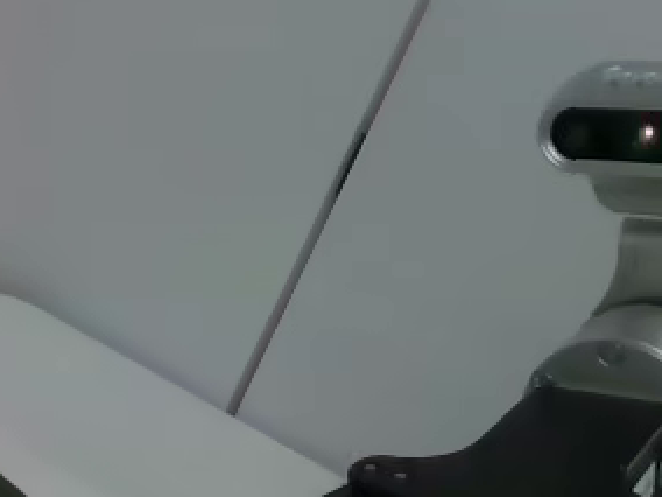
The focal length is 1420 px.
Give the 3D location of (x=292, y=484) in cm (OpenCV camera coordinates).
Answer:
(-2.3, 14.1, 84.5)

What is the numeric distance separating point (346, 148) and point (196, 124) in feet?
0.348

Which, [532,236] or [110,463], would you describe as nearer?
[110,463]

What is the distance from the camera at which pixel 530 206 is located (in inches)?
35.04

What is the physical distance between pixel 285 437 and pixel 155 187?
19.1cm

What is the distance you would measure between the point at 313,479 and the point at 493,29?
0.302 meters

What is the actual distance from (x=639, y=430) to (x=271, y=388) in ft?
1.736

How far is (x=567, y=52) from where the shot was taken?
0.881 metres

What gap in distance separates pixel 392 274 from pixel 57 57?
284 mm

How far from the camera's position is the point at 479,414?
90.1 cm

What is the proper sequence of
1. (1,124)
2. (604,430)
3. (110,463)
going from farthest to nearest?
1. (1,124)
2. (110,463)
3. (604,430)

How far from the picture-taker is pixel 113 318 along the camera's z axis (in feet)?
3.180

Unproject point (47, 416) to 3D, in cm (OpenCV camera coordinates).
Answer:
(-15.3, 9.1, 76.2)

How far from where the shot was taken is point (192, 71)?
95.5cm

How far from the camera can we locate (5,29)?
996mm

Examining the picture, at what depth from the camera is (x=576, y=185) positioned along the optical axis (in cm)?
87.9

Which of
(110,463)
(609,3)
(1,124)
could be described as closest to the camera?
(110,463)

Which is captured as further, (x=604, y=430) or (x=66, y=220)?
(x=66, y=220)

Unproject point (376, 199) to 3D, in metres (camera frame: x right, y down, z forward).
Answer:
(0.029, -0.032, 0.917)

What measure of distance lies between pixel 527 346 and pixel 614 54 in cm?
18.6

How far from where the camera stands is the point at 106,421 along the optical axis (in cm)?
79.9

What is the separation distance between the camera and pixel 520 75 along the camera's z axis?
88.9 cm
